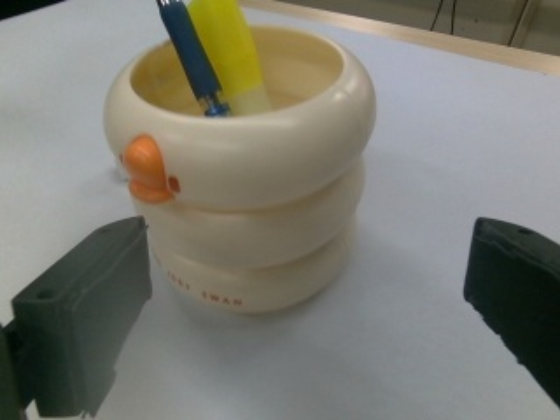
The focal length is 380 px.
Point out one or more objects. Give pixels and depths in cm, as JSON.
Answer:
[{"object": "yellow marker", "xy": [230, 48], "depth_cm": 15.4}, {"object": "blue pen", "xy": [193, 56], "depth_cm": 14.9}, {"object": "orange duck bill", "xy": [146, 168], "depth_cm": 11.3}]

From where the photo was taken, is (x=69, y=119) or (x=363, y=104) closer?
(x=363, y=104)

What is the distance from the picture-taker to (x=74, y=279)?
66mm

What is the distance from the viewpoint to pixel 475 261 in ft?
0.300

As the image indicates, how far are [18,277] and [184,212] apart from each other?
0.402 ft

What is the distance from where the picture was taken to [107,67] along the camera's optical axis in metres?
0.371

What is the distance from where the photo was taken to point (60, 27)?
46.1 centimetres

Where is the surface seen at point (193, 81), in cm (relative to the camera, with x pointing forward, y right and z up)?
(15.2, -3.5, 5.2)

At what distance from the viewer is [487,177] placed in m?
0.240

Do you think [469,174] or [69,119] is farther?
[69,119]

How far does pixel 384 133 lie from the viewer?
0.275m

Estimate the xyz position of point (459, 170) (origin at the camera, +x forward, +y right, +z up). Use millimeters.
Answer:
(245, 115, 25)

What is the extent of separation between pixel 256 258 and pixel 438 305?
93 millimetres

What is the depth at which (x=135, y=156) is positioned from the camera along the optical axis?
0.112m

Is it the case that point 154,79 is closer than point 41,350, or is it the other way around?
point 41,350

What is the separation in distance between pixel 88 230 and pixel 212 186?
0.137 meters

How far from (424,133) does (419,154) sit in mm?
26

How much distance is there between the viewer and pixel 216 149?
110 mm
